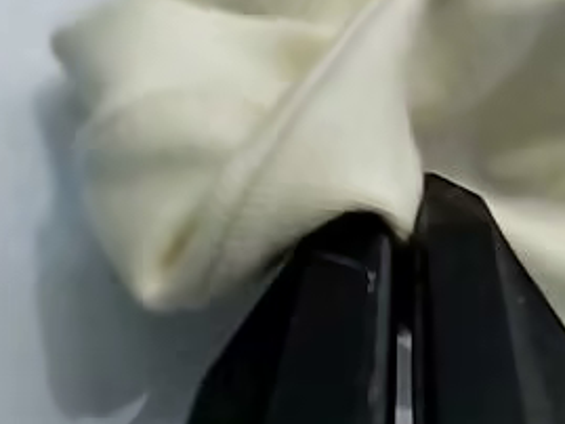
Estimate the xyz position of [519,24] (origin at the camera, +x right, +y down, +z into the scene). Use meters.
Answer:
(0.036, -0.029, 0.090)

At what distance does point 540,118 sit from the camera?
0.313 ft

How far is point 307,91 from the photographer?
0.261ft

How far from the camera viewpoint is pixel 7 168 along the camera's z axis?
104mm

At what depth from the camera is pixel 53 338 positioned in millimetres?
102

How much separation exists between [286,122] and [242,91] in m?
0.012

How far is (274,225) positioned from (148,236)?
1.7 cm

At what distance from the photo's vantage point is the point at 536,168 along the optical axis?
0.100m

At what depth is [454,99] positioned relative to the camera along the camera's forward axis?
90 mm

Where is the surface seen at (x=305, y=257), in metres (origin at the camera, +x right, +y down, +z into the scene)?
(0.003, 0.005, 0.071)

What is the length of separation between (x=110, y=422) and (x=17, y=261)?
27mm

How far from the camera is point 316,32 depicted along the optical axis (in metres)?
0.093

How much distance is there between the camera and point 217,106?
8.3 cm

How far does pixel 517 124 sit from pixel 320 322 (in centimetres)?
5.1

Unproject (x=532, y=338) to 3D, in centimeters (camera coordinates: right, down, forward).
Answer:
(2.5, 1.3, 6.2)

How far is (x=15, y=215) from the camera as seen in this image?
0.339 ft
